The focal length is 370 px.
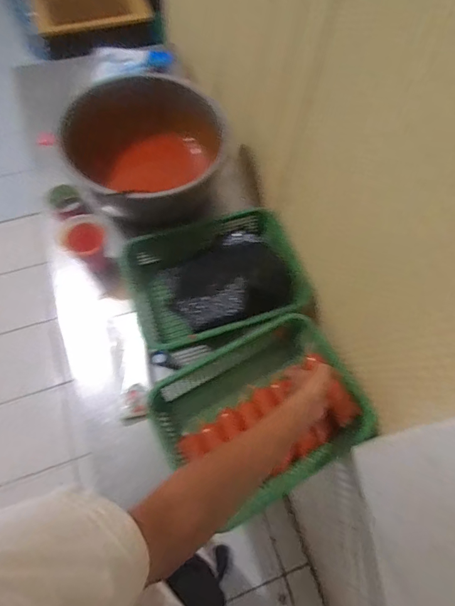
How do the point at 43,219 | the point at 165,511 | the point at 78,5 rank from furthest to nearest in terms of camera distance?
the point at 43,219 → the point at 78,5 → the point at 165,511

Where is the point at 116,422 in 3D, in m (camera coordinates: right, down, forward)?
(-0.209, 0.226, 0.711)

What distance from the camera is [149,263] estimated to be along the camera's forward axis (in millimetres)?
827

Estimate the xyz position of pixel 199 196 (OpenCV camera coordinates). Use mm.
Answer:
(-66, -255, 896)

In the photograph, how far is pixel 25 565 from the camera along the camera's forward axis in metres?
0.23

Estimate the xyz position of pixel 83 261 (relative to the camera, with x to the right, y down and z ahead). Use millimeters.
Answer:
(-304, -87, 797)

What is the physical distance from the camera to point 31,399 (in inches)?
62.42

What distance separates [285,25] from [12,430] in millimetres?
1668

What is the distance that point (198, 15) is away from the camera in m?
1.26

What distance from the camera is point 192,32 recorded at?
1.29 meters

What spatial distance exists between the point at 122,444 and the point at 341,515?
495 millimetres

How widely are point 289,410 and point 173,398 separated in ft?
0.92

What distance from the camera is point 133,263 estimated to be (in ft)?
2.63

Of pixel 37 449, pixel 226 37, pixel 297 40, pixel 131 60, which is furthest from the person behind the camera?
pixel 37 449

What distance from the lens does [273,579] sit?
1.31 m

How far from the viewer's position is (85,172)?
3.012ft

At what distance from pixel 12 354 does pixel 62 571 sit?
63.93 inches

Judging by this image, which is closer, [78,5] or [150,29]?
[78,5]

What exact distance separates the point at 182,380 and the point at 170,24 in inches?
49.62

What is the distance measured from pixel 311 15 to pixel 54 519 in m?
0.64

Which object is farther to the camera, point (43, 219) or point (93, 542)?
point (43, 219)

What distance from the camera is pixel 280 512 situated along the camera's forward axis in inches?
53.93

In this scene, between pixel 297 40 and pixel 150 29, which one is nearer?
pixel 297 40
